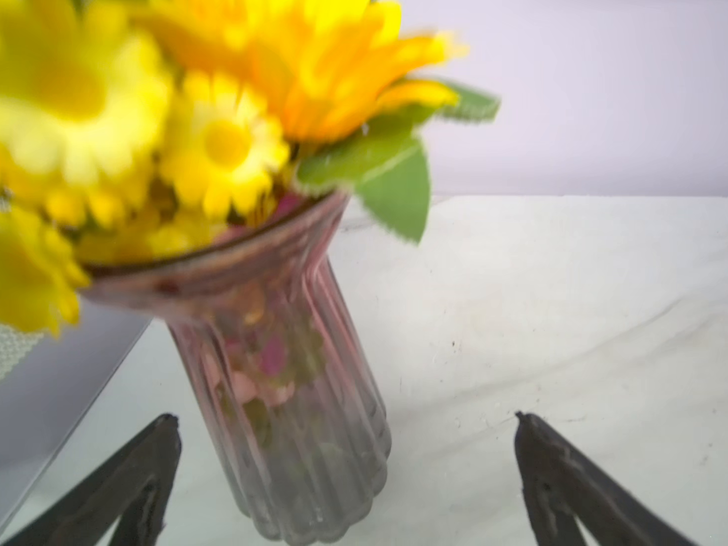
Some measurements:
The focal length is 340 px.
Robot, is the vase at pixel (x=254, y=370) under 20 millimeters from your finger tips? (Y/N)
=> N
